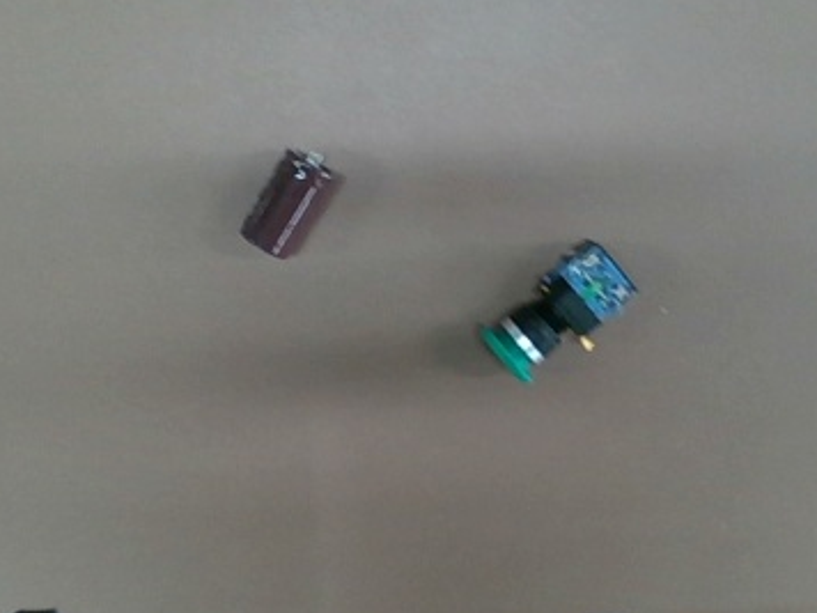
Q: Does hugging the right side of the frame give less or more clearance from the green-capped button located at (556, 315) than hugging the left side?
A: less
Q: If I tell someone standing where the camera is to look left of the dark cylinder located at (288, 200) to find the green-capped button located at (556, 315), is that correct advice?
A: no
